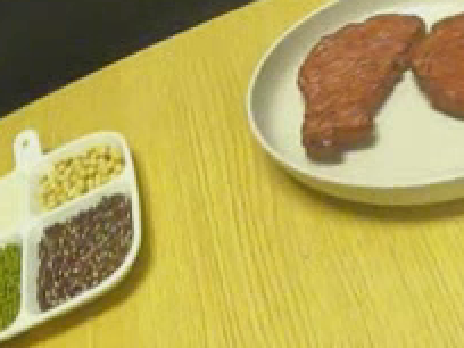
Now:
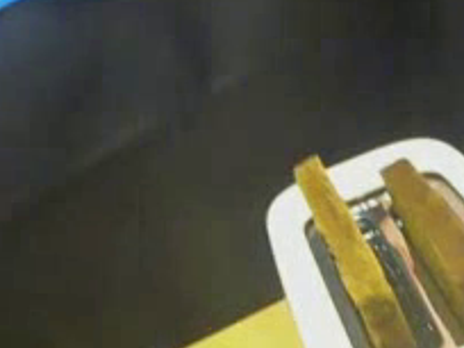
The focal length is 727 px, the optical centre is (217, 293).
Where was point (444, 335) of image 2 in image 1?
out of view
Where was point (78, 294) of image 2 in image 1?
out of view
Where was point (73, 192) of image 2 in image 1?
out of view
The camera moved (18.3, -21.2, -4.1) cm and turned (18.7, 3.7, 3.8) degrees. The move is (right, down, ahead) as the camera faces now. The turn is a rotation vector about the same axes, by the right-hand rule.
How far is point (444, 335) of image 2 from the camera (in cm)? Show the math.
Same point in image 1: out of view, so can't triangulate
Depth ≈ 28.3 cm
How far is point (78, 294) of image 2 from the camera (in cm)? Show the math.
Same point in image 1: out of view, so can't triangulate
Depth ≈ 66.1 cm
